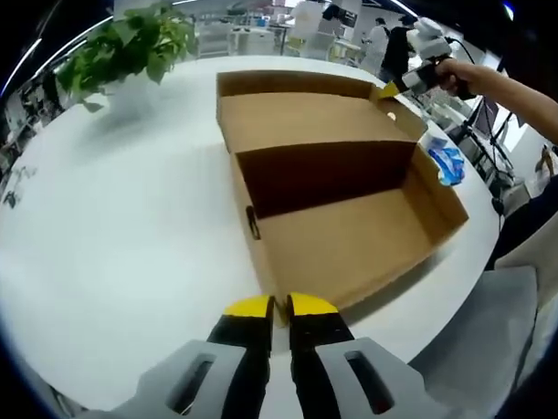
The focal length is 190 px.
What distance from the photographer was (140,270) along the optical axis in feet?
0.588

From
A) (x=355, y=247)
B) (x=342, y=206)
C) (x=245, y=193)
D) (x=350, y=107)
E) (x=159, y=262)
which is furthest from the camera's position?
(x=350, y=107)

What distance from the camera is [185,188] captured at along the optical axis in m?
0.252

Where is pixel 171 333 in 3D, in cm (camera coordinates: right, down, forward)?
(-11.4, 13.1, 14.9)

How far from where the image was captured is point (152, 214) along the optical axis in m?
0.222

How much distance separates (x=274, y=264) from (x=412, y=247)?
204 mm

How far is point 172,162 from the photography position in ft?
0.910

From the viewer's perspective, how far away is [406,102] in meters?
0.694

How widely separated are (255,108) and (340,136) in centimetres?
12.0

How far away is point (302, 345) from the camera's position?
0.209 ft

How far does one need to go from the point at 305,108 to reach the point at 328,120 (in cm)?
4.6

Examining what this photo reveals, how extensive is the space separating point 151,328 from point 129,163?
279 millimetres

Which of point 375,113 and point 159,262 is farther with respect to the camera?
point 375,113

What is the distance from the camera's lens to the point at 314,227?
22.3 cm

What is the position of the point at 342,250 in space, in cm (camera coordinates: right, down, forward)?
(7.4, 4.8, 21.6)

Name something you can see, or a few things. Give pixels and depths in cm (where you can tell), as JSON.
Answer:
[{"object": "potted plant", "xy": [128, 47]}, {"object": "hinged lid", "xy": [301, 106], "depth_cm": 25.5}, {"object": "white table", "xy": [119, 229], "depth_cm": 20.1}, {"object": "open cardboard shoe box", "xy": [347, 229], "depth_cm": 23.2}, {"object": "grey chair", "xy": [475, 339]}]

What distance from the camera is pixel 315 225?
0.226 metres

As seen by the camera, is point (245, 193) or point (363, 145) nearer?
point (245, 193)
